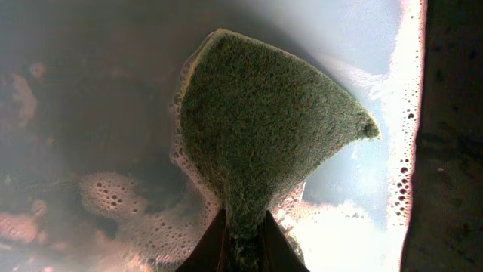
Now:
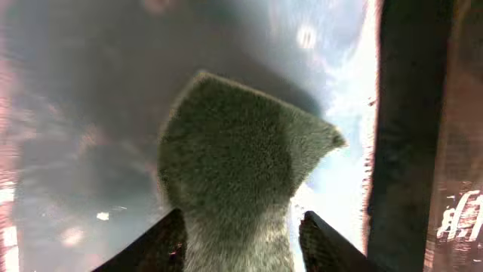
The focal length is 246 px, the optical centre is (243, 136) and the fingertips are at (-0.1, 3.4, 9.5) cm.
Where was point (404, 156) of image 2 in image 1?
[453, 168]
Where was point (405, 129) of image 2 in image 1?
[456, 135]
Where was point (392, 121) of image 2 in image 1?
[438, 124]
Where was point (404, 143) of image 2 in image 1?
[453, 152]
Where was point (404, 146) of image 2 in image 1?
[454, 156]
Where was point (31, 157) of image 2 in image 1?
out of view
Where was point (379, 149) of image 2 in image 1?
[420, 157]
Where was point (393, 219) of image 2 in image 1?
[442, 244]
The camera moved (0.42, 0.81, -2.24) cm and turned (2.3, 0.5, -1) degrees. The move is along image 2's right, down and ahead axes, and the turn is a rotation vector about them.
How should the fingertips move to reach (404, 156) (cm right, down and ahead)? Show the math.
Same point in image 1: (453, 168)
Lens distortion: small
With the camera's turn undone = (453, 168) rotated by (-2.3, -0.5, 1) degrees = (450, 181)
Shift in x = 450 − 404 = 46 px
Pixels from centre = 450 − 243 = 207 px
Depth = (focal length × move right − pixels from centre × move ahead) ÷ shift = (246 × 0.42 − 207 × (-2.24)) ÷ 46 = (103.32 − (-463.68)) ÷ 46 = 567 ÷ 46 = 12.3 cm
Right of the camera = (x − centre x) × depth ÷ focal length = (404 − 243) × 12.3 ÷ 246 = 8.1 cm
Down from the camera = (y − centre y) × depth ÷ focal length = (156 − 136) × 12.3 ÷ 246 = 1.0 cm
Offset = (right, down, depth) − fingertips = (8.1, 1.0, 12.3) − (-0.1, 3.4, 9.5) = (8.2, -2.4, 2.8) cm
Between the fingers? no
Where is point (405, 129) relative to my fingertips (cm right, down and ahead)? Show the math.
Same point in image 1: (456, 135)
Lens distortion: small
With the camera's turn undone = (456, 135) rotated by (-2.3, -0.5, 1) degrees = (452, 149)
Shift in x = 452 − 405 = 47 px
Pixels from centre = 452 − 243 = 209 px
Depth = (focal length × move right − pixels from centre × move ahead) ÷ shift = (246 × 0.42 − 209 × (-2.24)) ÷ 47 = (103.32 − (-468.16)) ÷ 47 = 571.48 ÷ 47 = 12.2 cm
Right of the camera = (x − centre x) × depth ÷ focal length = (405 − 243) × 12.2 ÷ 246 = 8.0 cm
Down from the camera = (y − centre y) × depth ÷ focal length = (129 − 136) × 12.2 ÷ 246 = -0.3 cm
Offset = (right, down, depth) − fingertips = (8.0, -0.3, 12.2) − (-0.1, 3.4, 9.5) = (8.1, -3.7, 2.7) cm
Between the fingers? no
